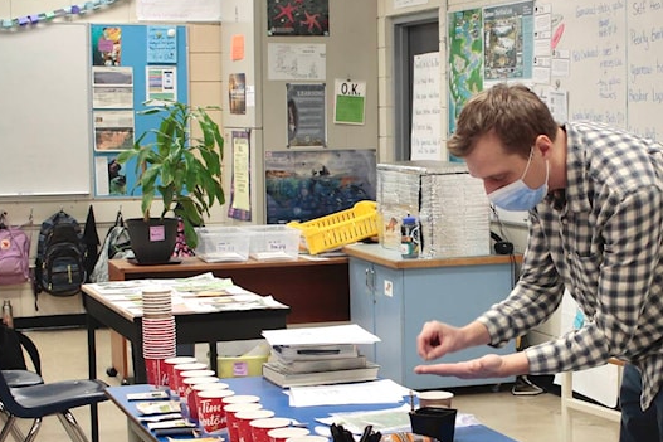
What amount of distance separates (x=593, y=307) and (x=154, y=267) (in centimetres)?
418

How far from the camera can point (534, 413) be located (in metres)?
6.36

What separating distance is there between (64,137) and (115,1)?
39.5 inches

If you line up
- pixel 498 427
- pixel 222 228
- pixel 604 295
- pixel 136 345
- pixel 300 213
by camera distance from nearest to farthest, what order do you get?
pixel 604 295, pixel 136 345, pixel 498 427, pixel 222 228, pixel 300 213

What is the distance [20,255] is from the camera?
8988 mm

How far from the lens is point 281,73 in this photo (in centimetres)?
858

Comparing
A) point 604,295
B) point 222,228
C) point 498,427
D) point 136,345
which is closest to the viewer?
point 604,295

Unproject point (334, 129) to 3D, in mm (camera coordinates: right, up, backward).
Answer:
(19, 612, -8718)

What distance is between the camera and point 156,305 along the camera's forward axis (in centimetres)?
425

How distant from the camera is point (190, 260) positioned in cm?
704

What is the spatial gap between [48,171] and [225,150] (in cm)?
123

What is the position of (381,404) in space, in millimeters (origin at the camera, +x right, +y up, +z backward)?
(126, -462, -3249)

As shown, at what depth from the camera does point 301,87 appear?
8.63 meters

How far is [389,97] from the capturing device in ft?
28.2

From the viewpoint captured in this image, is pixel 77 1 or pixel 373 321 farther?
pixel 77 1

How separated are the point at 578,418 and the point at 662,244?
3.70 m

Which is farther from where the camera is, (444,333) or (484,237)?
(484,237)

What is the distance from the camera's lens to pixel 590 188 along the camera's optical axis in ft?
8.87

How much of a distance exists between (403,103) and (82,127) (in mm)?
2279

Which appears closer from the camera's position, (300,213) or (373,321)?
(373,321)

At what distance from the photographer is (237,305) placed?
525 centimetres

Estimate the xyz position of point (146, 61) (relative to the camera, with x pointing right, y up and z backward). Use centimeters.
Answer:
(-129, 111, -924)

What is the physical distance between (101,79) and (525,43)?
357 cm
